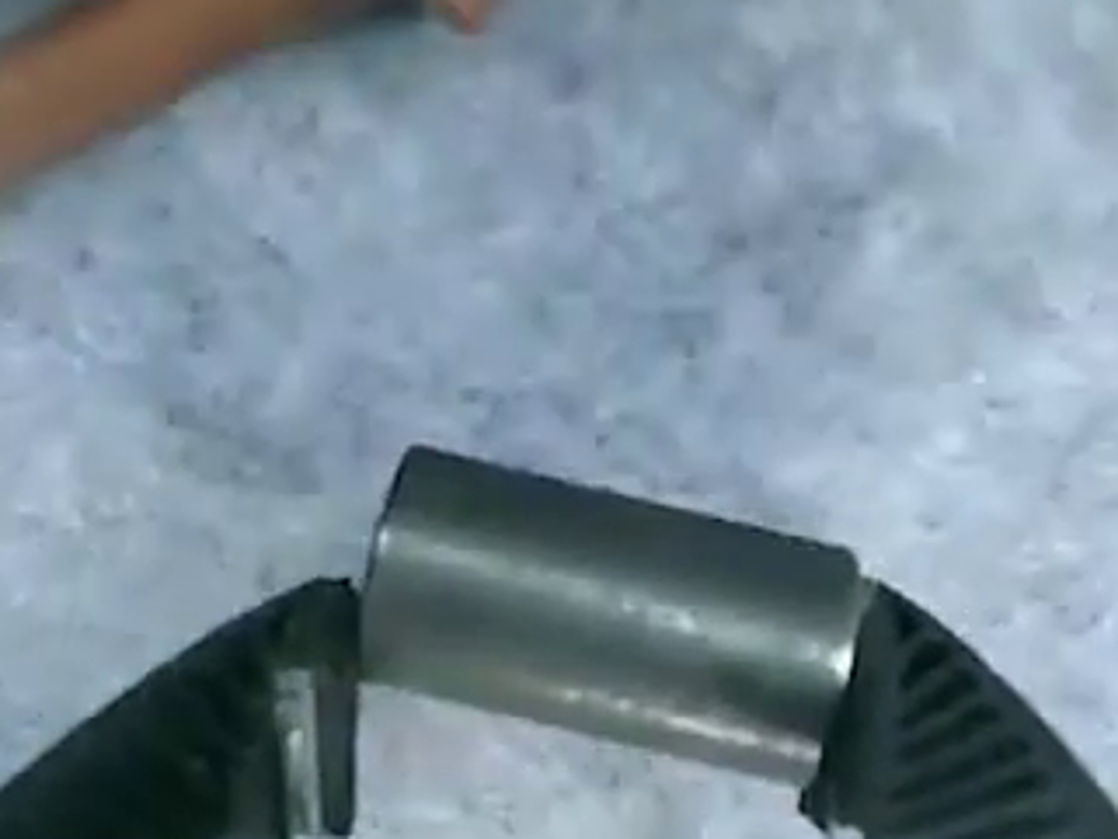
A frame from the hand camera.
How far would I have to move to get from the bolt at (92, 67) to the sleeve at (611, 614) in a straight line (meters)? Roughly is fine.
Around 0.05m.
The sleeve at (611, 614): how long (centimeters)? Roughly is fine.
Around 3cm.
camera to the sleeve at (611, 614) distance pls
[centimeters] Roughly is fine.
Around 11cm.
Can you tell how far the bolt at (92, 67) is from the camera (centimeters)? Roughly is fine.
Around 11cm.
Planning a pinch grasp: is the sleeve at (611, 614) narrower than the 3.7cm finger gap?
Yes.
